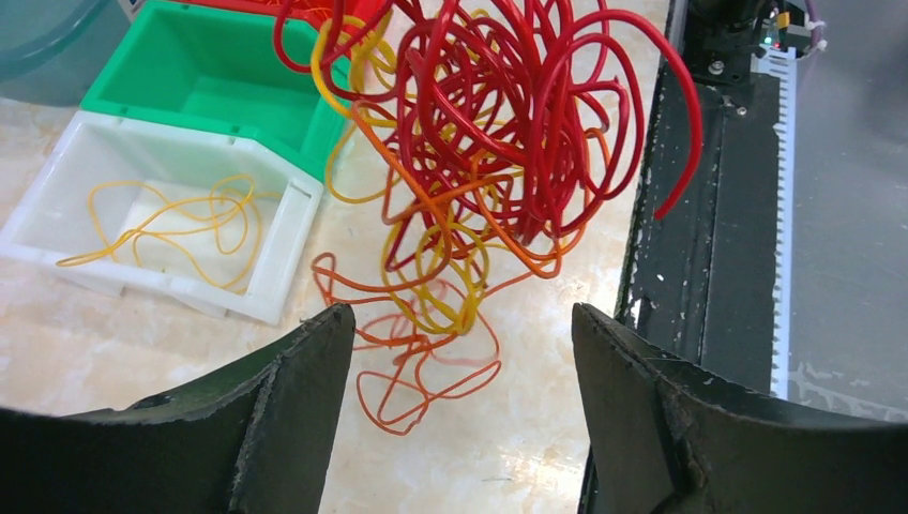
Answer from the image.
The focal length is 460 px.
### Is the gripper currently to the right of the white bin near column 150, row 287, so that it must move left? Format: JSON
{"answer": true}

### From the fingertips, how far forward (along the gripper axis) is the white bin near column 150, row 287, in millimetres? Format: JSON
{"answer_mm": 95}

